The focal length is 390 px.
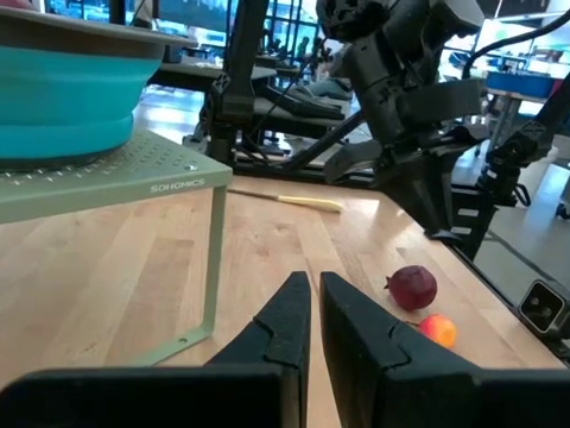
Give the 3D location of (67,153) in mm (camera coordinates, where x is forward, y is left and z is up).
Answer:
(215, 124, 34)

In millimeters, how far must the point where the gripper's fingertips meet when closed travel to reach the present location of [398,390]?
57

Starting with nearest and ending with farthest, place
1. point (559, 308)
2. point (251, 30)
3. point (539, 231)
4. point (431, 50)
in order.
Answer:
point (431, 50), point (559, 308), point (251, 30), point (539, 231)

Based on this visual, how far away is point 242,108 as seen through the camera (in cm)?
71.0

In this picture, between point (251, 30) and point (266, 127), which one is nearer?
point (251, 30)

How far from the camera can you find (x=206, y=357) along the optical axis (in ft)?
1.01

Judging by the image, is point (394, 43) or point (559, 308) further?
point (559, 308)

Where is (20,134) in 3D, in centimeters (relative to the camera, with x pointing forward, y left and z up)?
(19.3, 13.6, 4.1)

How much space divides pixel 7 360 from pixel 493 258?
3155mm

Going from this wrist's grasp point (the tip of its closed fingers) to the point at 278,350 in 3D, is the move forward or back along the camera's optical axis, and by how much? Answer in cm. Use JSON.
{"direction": "back", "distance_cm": 4.6}

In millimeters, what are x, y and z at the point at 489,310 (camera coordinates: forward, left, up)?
(442, -235, -111)

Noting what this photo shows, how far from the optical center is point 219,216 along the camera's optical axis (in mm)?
288

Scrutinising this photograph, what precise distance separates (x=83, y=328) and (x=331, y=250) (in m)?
0.31

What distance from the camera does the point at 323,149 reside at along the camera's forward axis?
30.50 inches

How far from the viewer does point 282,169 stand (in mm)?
776

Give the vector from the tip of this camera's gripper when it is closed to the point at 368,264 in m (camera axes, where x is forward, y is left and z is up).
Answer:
(0.393, -0.101, -0.045)

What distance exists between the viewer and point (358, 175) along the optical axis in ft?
2.72

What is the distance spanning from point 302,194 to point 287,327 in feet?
2.13

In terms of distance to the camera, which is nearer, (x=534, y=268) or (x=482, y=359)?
(x=482, y=359)

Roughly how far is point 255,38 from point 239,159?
237 mm

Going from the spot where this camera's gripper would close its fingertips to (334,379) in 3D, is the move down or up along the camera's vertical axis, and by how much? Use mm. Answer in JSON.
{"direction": "down", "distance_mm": 18}

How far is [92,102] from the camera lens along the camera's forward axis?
0.667ft

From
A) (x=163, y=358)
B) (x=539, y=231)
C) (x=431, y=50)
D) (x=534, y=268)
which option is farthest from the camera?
(x=539, y=231)

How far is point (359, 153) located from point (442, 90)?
0.290 feet

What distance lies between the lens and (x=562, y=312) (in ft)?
1.26

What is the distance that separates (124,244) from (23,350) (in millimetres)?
177

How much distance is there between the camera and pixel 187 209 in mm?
565
